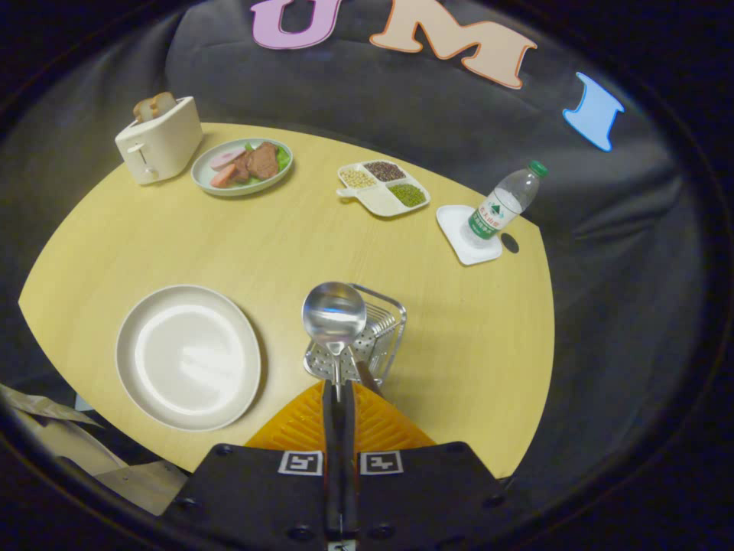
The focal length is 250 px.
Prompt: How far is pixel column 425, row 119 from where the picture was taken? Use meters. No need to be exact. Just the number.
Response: 0.48

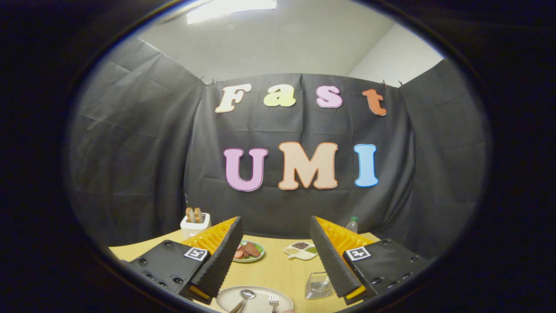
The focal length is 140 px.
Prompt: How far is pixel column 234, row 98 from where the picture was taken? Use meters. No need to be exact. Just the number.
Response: 0.66

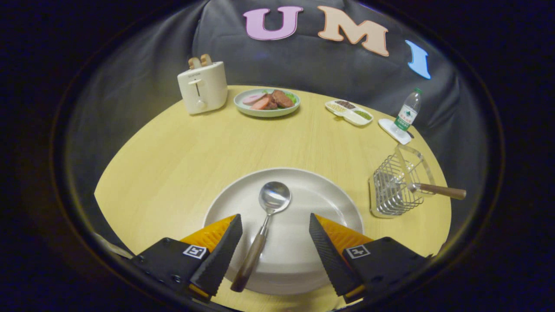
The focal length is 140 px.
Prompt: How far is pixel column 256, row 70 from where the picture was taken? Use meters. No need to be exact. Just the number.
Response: 0.56

